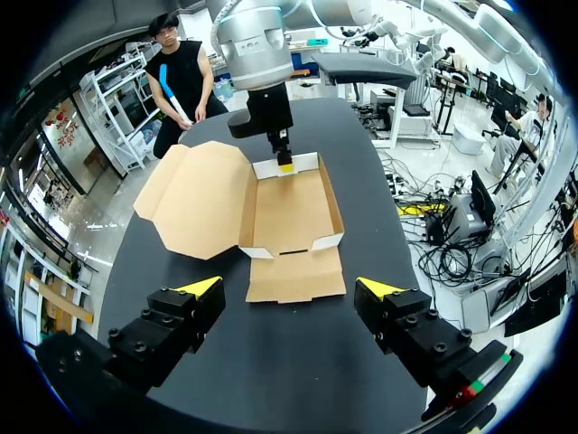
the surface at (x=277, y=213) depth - 34.1 centimeters
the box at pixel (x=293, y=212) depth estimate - 33.5 centimeters
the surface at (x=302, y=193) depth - 35.9 centimeters
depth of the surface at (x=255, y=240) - 31.5 centimeters
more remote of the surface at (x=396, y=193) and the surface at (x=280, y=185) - the surface at (x=396, y=193)
